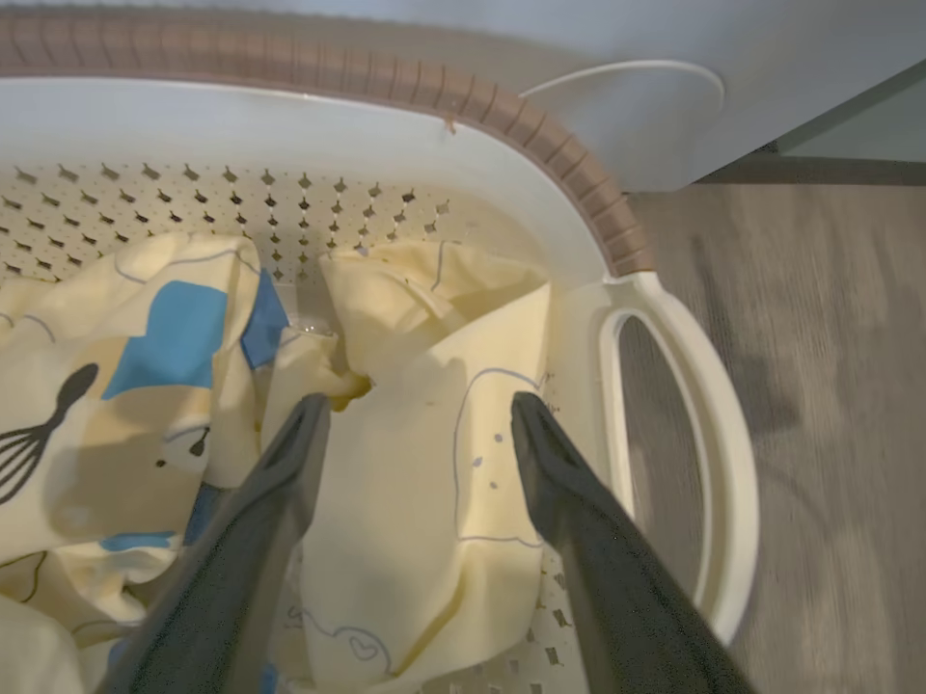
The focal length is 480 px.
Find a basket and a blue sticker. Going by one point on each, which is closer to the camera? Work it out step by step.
Basket: at (37, 136), depth ≈ 13.8 cm
Blue sticker: at (166, 358), depth ≈ 17.7 cm
Depths: 13.8 < 17.7
Closer: basket
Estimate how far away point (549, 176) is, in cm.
13.8
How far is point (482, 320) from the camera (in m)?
0.155
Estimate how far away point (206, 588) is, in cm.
6.0
